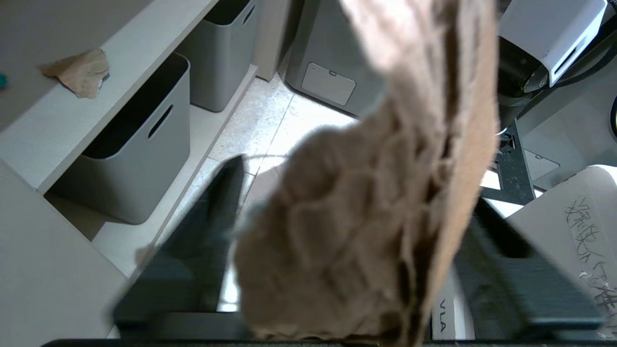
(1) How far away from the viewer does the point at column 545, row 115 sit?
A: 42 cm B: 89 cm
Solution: B: 89 cm
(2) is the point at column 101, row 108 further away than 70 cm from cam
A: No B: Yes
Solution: A: No
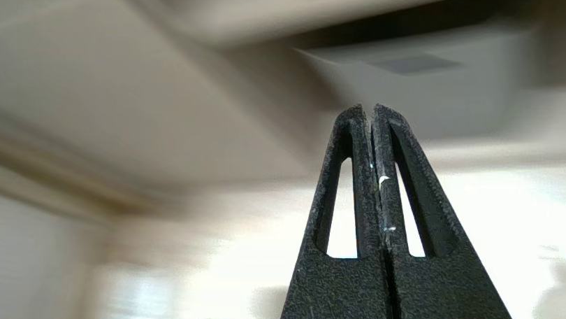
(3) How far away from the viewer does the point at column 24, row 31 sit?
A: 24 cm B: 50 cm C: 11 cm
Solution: B: 50 cm
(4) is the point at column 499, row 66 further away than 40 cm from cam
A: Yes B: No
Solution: A: Yes
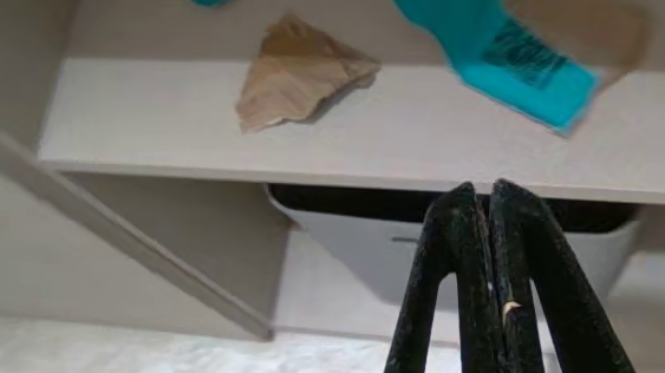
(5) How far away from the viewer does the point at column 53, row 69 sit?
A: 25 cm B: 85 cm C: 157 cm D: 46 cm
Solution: D: 46 cm
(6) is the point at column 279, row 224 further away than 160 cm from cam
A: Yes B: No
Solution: B: No
